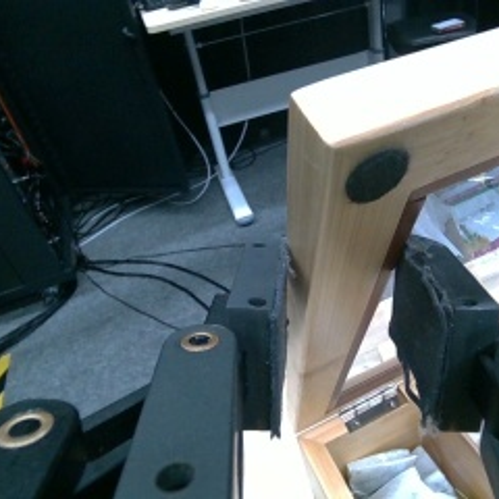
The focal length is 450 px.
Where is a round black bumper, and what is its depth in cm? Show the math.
Position in the image: (377, 171)
Opposite edges: (347, 197), (407, 152)
Size in pixels = sqrt((407 - 347)**2 + (197 - 152)**2) = 75 px
Actual size ~ 1.3 cm
Depth = focal length * actual size / size in pixels = 450 * 1.3 / 75 = 7.8 cm
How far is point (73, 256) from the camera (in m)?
1.604
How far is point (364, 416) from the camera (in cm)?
25.5
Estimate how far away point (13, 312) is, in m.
1.447
